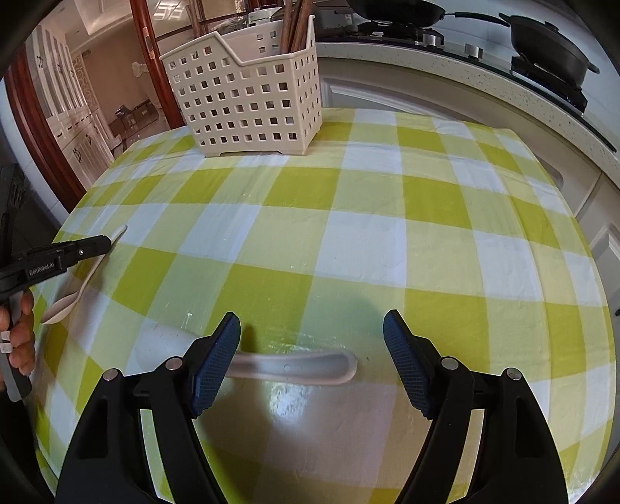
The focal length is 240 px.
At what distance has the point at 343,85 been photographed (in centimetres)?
48.9

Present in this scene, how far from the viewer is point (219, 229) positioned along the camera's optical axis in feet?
0.59

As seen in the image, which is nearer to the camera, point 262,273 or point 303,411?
point 303,411

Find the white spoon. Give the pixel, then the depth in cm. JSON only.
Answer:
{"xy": [294, 366], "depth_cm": 11.5}

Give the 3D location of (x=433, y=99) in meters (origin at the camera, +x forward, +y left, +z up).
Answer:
(0.345, -0.235, 0.305)

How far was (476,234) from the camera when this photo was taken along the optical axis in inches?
5.88

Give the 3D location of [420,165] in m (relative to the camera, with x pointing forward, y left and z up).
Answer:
(0.204, -0.106, 0.089)

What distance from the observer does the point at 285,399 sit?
0.343ft

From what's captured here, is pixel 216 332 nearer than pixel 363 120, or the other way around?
pixel 216 332

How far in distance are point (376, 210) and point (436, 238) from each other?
5.0 cm

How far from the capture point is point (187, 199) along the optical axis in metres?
0.21

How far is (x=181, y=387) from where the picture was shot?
64 millimetres

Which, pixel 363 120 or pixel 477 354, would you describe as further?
pixel 363 120

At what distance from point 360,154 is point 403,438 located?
234 millimetres

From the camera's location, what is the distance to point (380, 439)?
0.09m

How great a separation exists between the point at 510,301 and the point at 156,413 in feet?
0.62

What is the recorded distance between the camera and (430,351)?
0.08 m

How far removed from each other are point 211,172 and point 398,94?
423mm
